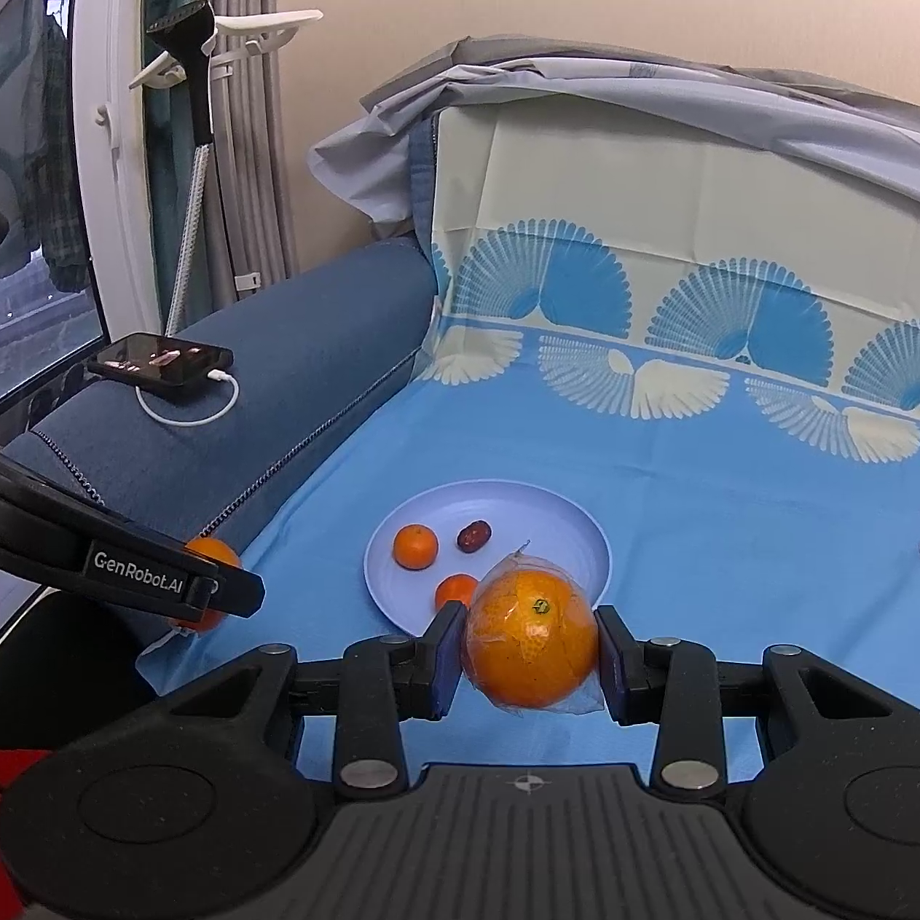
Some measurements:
Switching sharp focus from the round orange fruit near (416, 544) to the large orange near (529, 645), should the focus distance move nearer or farther? Answer: nearer
Suppose a depth sensor's output is colored so far things are bright and near things are dark. Which of the round orange fruit near (416, 544) or the large orange near (529, 645) shows up darker? Answer: the large orange
